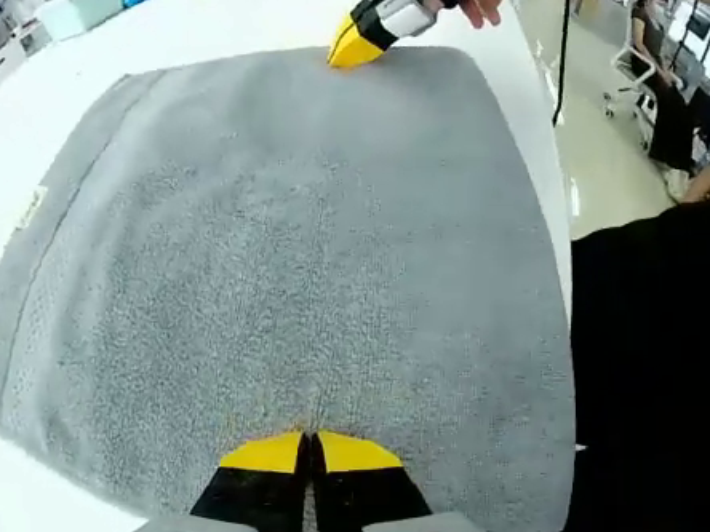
(1) From where this photo was taken, how far away is the grey towel at column 272, row 259 (mm)? A rough figure will do. Format: JSON
Solution: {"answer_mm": 150}
(2) Depth of the point at column 61, row 206 from the viewer (mm)? A rough figure will do. Format: JSON
Solution: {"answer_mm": 169}
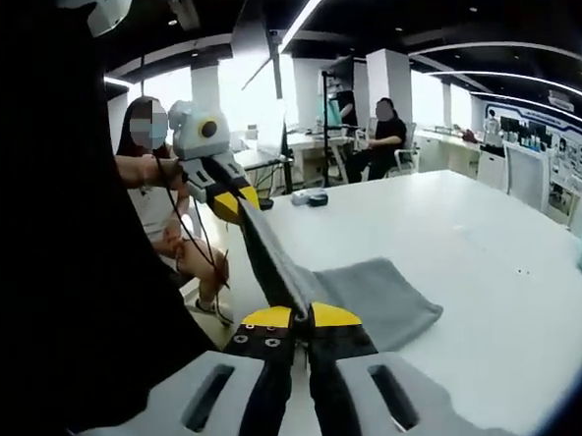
(3) From where this photo was taken, how far away is the point at column 337, row 154 (mm)? A rough figure will do. Format: JSON
Solution: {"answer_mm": 2284}
(4) Depth of the point at column 462, row 287 from the viewer (mm)? A rough figure will do. Format: JSON
Solution: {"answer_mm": 277}
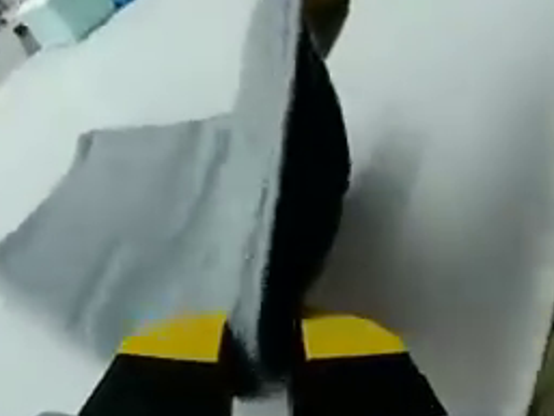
(5) From where this photo was taken, how far away is the grey towel at column 184, row 203 (mm)? A rough figure will do. Format: JSON
Solution: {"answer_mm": 293}
(6) Depth of the point at column 266, row 39 from the viewer (mm)? A rough figure will do. Format: JSON
Solution: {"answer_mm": 169}
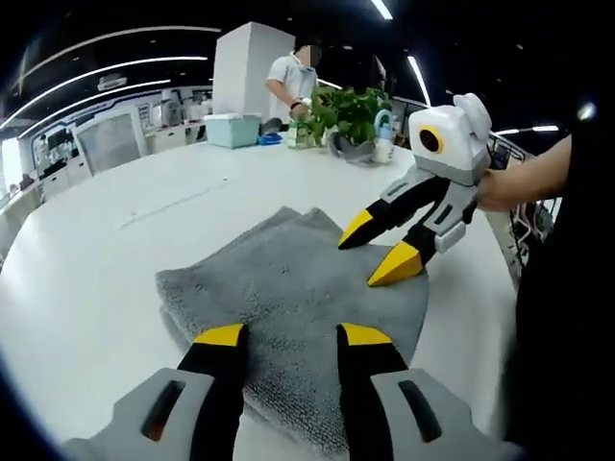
(7) From where this photo was taken, how far away is the folded towel at column 288, row 279 (mm)? A rough figure will do. Format: JSON
Solution: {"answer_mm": 150}
(8) Depth of the point at column 220, row 94 from the viewer (mm)? A rough figure will do. Format: JSON
Solution: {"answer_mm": 2827}
